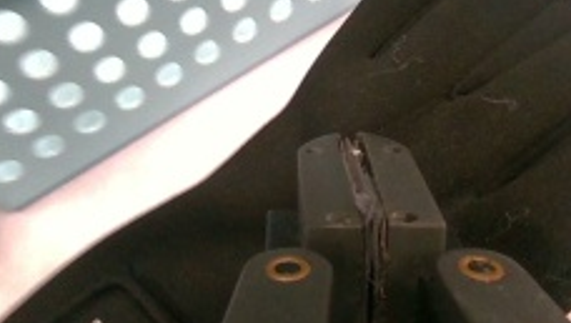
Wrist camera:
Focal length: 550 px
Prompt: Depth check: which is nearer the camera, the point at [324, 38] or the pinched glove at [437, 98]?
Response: pinched glove at [437, 98]

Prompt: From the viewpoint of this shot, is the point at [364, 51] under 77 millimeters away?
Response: no

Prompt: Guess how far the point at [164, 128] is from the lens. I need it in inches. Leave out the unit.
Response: 7.9

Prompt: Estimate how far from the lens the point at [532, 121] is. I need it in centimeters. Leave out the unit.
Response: 16.3

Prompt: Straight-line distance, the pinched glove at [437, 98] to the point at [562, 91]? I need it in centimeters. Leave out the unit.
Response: 3.8

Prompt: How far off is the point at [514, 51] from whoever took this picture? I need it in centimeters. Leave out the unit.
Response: 17.5

